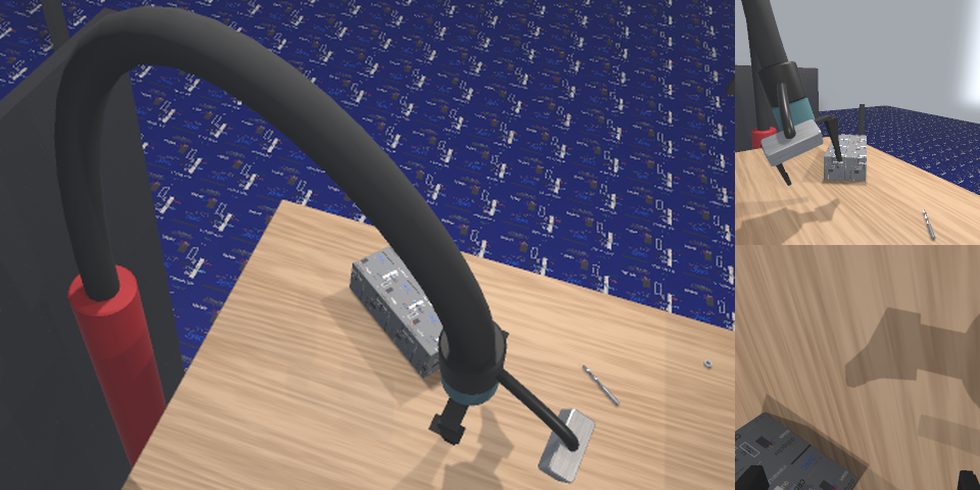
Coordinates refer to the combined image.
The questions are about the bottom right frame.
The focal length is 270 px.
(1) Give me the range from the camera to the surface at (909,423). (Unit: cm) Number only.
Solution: 18.0
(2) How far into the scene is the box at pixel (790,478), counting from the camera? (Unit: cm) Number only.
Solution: 20.5
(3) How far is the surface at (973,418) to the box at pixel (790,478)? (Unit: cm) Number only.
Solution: 13.8
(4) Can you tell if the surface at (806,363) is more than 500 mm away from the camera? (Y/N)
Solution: N
